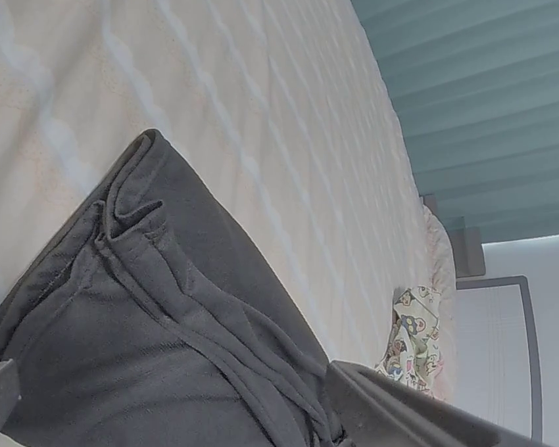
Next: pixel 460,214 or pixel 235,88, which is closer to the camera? Pixel 235,88
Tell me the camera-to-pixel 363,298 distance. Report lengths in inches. 23.3 inches
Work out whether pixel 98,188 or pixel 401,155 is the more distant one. Pixel 401,155
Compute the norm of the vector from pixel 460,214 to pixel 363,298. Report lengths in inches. 68.1 inches
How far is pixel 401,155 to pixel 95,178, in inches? 48.6 inches
